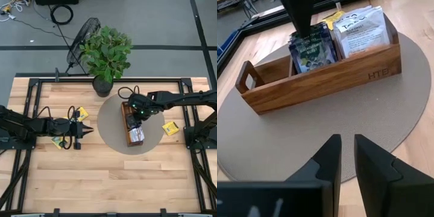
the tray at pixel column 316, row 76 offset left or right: left: 3.1 cm
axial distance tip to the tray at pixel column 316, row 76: 18.4 cm
